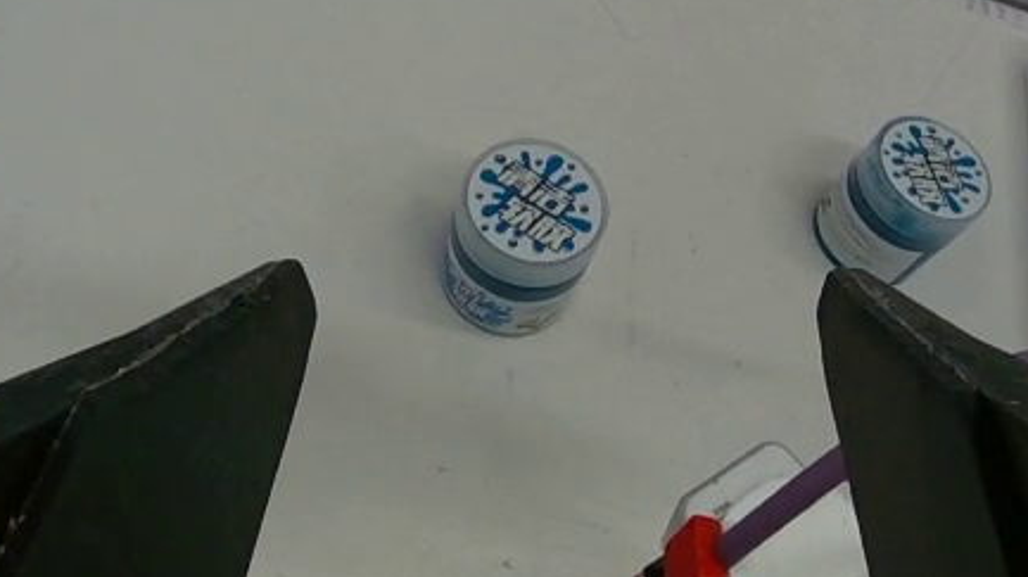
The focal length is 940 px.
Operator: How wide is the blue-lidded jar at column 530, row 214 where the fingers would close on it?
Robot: roughly 6.0 cm
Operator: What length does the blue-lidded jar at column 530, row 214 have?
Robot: Maybe 8.9 cm.
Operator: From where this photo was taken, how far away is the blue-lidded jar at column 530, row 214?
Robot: About 39.1 cm.
